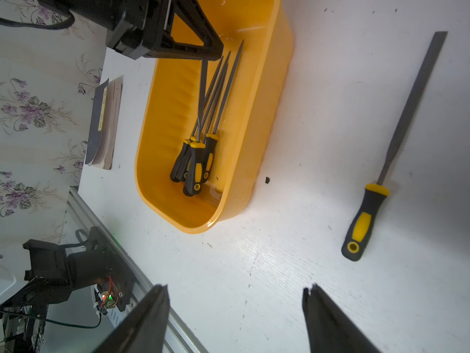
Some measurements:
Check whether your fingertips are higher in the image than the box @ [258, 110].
no

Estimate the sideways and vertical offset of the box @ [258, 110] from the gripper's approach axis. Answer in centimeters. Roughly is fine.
2 to the right; 6 up

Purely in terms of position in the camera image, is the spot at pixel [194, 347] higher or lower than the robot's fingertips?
lower

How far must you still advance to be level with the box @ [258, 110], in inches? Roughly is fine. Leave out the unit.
5

